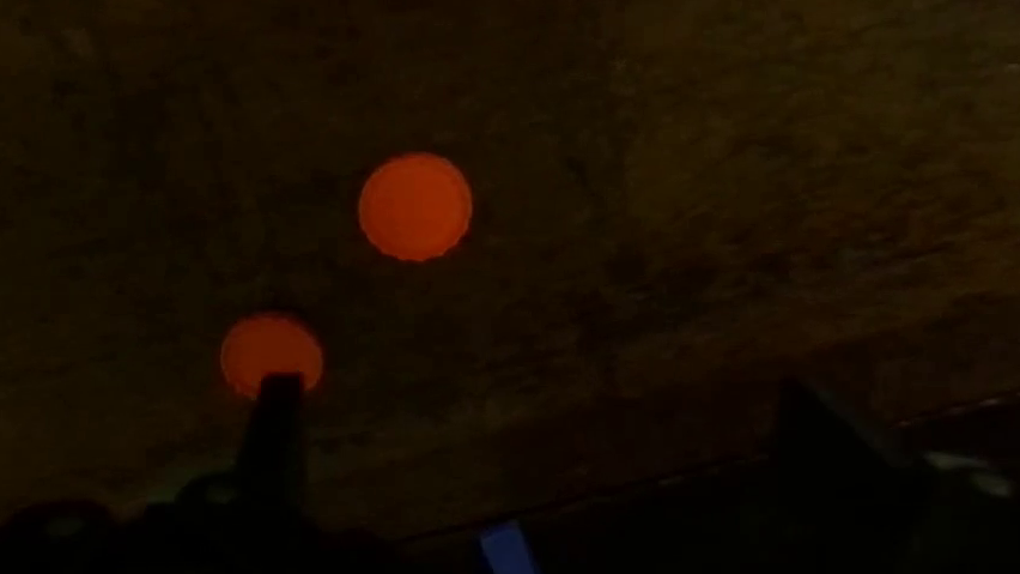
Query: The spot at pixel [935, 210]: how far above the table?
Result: ~0.0 in
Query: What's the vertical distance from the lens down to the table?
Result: ~8.7 in
